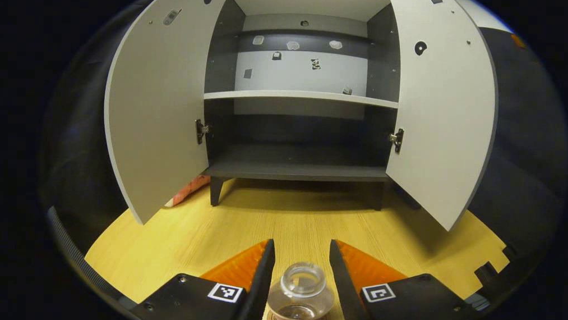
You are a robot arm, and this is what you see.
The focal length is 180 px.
distance camera to the grey cabinet at 298,96: 33.3 centimetres
estimated depth of the spot at 316,231: 37.8 centimetres
the spot at 185,171 observed depth: 31.5 centimetres
sensor-to-spot at 227,145 distance: 56.4 centimetres
viewer distance to the spot at 397,74: 33.0 centimetres
